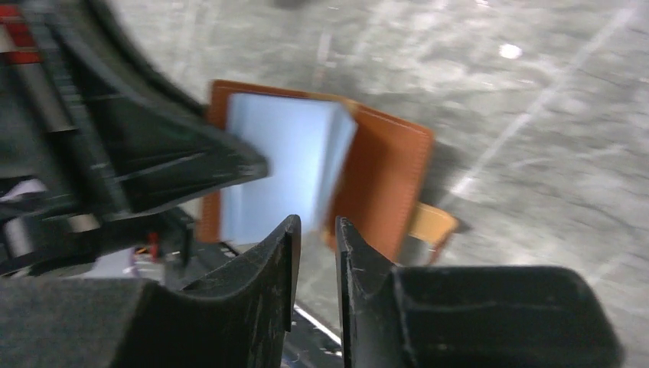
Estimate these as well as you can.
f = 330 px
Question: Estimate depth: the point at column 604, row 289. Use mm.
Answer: Around 159 mm.

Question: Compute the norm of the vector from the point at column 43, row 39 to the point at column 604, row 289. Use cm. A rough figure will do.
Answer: Roughly 27 cm.

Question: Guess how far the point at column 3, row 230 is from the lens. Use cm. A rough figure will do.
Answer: 31 cm.

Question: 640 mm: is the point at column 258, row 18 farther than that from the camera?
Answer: no

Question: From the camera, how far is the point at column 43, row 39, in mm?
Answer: Roughly 126 mm from the viewpoint.

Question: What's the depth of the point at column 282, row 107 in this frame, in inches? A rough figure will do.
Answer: About 7 in.

